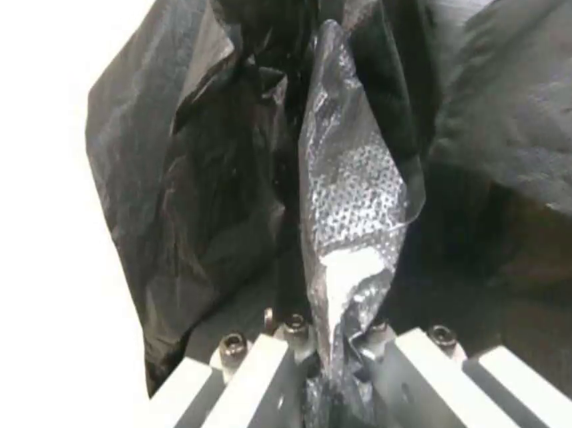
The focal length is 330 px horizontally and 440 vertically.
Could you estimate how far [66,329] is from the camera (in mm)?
221

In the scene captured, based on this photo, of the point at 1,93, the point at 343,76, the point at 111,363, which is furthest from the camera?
the point at 111,363

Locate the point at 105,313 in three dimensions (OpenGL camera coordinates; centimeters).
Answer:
(-12.4, -5.2, -22.6)

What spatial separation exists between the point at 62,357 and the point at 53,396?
0.03 metres

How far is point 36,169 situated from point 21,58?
4.6 cm

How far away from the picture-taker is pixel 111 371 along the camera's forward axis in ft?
0.78

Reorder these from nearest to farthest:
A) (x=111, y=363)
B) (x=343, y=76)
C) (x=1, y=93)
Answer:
(x=343, y=76)
(x=1, y=93)
(x=111, y=363)

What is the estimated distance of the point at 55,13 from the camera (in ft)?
0.58

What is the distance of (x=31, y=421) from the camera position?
22.8 centimetres

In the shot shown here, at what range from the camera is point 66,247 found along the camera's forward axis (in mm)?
208

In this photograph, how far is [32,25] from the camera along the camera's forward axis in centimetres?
17.7

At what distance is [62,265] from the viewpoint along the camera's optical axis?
0.689ft

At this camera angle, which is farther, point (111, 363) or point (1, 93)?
point (111, 363)

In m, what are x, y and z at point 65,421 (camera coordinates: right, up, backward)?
(-0.159, -0.113, -0.236)

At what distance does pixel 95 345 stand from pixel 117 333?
0.051 ft

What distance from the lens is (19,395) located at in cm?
22.2

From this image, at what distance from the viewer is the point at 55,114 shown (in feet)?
0.62

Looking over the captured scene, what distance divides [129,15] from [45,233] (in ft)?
0.37

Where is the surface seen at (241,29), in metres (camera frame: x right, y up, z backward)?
(-0.013, 0.041, -0.096)

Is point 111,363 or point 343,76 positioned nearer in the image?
point 343,76

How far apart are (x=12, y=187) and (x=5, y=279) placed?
0.151 feet

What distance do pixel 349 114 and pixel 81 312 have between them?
0.716 ft
